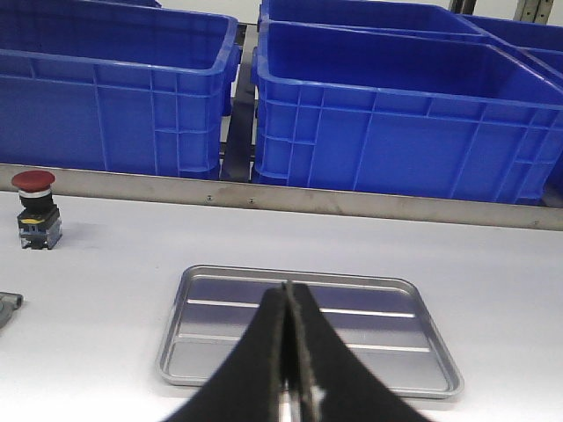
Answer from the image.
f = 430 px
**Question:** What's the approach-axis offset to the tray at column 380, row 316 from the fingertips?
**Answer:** Roughly 24.9 cm.

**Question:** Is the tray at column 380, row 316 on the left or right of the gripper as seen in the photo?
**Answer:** Going by the photo, right.

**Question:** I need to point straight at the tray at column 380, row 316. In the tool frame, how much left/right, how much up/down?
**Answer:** Shift 9.1 cm right and 17.6 cm down.

